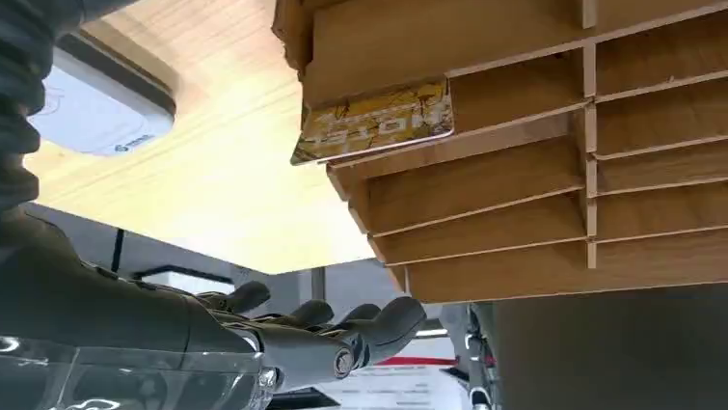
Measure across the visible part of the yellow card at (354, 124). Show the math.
Real size ≈ 5.3 cm
Opposite edges: (300, 135), (452, 106)
Apparent size = sqrt((452 - 300)^2 + (135 - 106)^2) = 155 px
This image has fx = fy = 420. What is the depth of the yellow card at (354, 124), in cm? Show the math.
Distance = focal length * real size / apparent size = 420 * 5.3 / 155 = 14.4 cm
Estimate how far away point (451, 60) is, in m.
0.145
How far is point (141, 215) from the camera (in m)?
0.480
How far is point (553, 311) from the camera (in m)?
0.274
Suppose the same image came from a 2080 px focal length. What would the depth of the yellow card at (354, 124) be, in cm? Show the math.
Distance = focal length * real size / apparent size = 2080 * 5.3 / 155 = 71.1 cm
